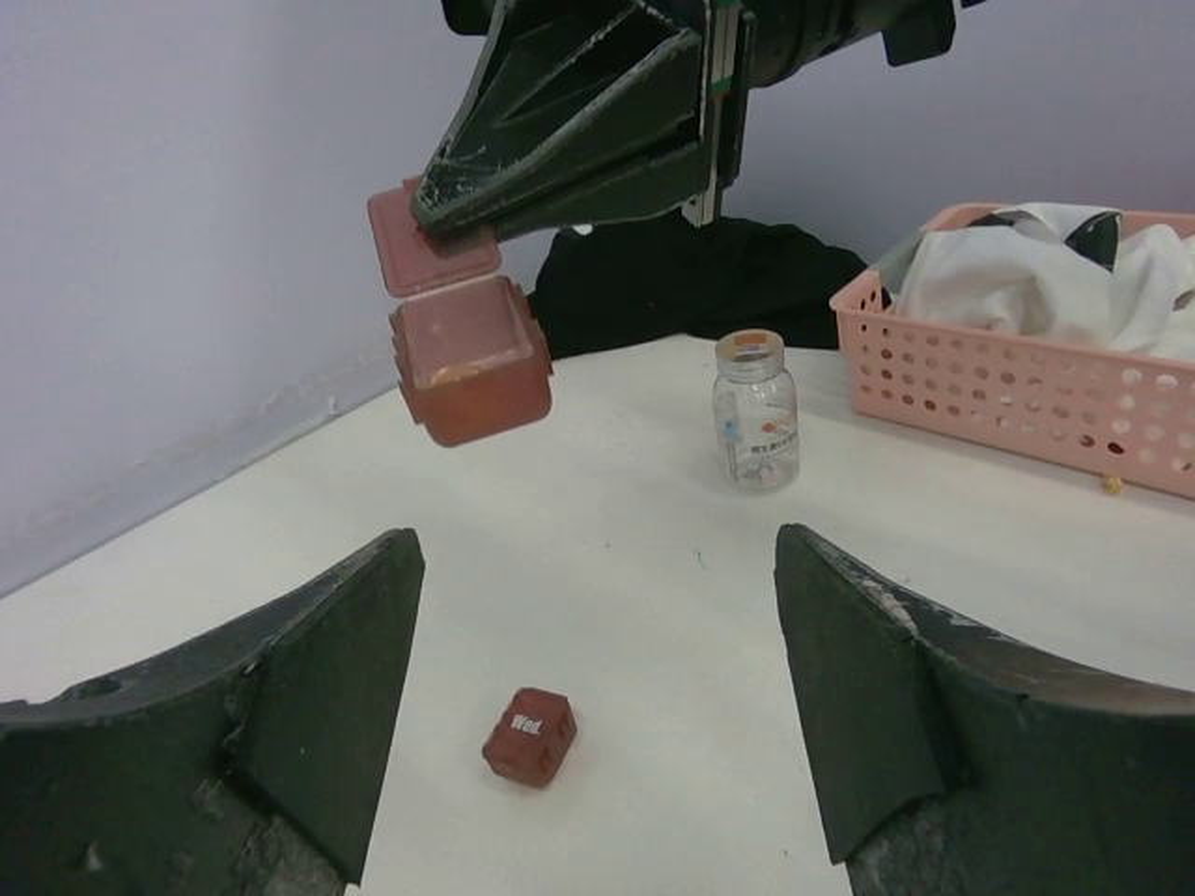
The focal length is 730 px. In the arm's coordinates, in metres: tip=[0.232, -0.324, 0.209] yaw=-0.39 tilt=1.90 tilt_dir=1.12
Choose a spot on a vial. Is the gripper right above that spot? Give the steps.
Vial: at (753, 391)
Where the gripper would land: below the image
Error right in the image: about 0.068 m
Error up in the image: about 0.259 m
Image right, in the arm's axes = (cos(yaw), sin(yaw)) = (cos(-0.39), sin(-0.39)) = (0.925, -0.380)
Image up, in the arm's axes = (-sin(yaw), cos(yaw)) = (0.380, 0.925)
Move = error right * image right + error up * image up = 0.068 * (0.925, -0.380) + 0.259 * (0.380, 0.925) = (0.161, 0.214) m
Target = tip + move = (0.232, -0.324) + (0.161, 0.214) = (0.393, -0.110) m
Distance to move = sqrt(0.161^2 + 0.214^2) = 0.268 m
Lined up (within 0.02 m)? 0.268 >= 0.02, so no
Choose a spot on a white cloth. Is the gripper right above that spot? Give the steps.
White cloth: at (1014, 279)
Where the gripper would land: below the image
Error right in the image: about 0.225 m
Error up in the image: about 0.284 m
Image right, in the arm's axes = (cos(yaw), sin(yaw)) = (cos(-0.39), sin(-0.39)) = (0.925, -0.380)
Image up, in the arm's axes = (-sin(yaw), cos(yaw)) = (0.380, 0.925)
Move = error right * image right + error up * image up = 0.225 * (0.925, -0.380) + 0.284 * (0.380, 0.925) = (0.316, 0.177) m
Target = tip + move = (0.232, -0.324) + (0.316, 0.177) = (0.548, -0.147) m
Distance to move = sqrt(0.316^2 + 0.177^2) = 0.362 m
Lined up (within 0.02 m)? 0.362 >= 0.02, so no
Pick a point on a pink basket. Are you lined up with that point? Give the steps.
Pink basket: at (1085, 409)
Where the gripper would land: below the image
Error right in the image: about 0.242 m
Error up in the image: about 0.229 m
Image right, in the arm's axes = (cos(yaw), sin(yaw)) = (cos(-0.39), sin(-0.39)) = (0.925, -0.380)
Image up, in the arm's axes = (-sin(yaw), cos(yaw)) = (0.380, 0.925)
Move = error right * image right + error up * image up = 0.242 * (0.925, -0.380) + 0.229 * (0.380, 0.925) = (0.311, 0.120) m
Target = tip + move = (0.232, -0.324) + (0.311, 0.120) = (0.543, -0.204) m
Distance to move = sqrt(0.311^2 + 0.120^2) = 0.333 m
Lined up (within 0.02 m)? 0.333 >= 0.02, so no
